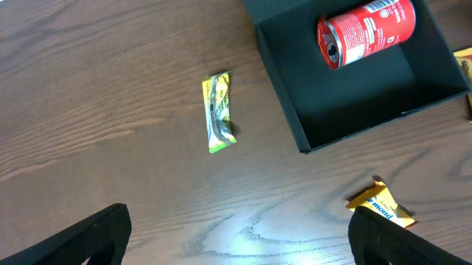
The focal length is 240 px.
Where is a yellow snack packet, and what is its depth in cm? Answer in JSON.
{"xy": [374, 199], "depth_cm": 32.5}
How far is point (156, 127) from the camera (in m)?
0.406
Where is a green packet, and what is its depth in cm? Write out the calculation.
Pixel: (215, 83)
Edges: (216, 75), (222, 148)
Size in pixels = √((222 - 216)² + (148 - 75)²) = 73 px
Actual size ≈ 11.2 cm
Distance = focal length × actual size / size in pixels = 240 × 11.2 / 73 = 36.8 cm
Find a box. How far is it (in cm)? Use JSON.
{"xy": [338, 102], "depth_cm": 36.2}
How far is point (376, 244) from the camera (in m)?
0.077
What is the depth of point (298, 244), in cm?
35.8
